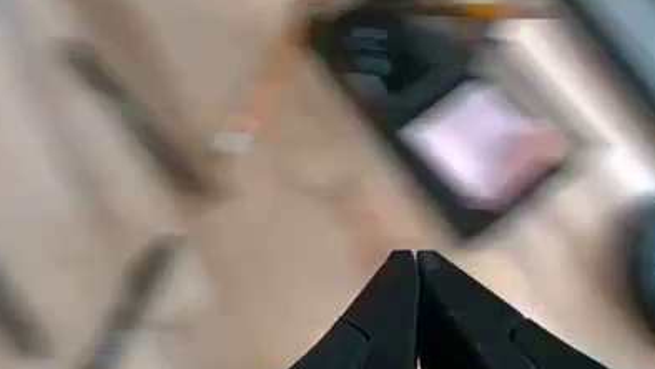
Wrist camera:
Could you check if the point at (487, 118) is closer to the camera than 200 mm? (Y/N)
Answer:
N
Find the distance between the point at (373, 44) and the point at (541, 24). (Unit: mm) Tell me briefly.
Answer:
Measured in 3D, the distance from the point at (373, 44) to the point at (541, 24) is 160 mm.
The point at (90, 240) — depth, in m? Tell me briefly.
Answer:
In this image, the depth of the point at (90, 240) is roughly 0.333 m.
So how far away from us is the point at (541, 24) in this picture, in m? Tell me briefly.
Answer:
The camera is separated from the point at (541, 24) by 0.448 m.
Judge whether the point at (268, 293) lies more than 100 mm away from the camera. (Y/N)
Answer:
Y
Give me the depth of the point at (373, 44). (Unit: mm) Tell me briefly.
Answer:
The z-distance from the camera to the point at (373, 44) is 400 mm.
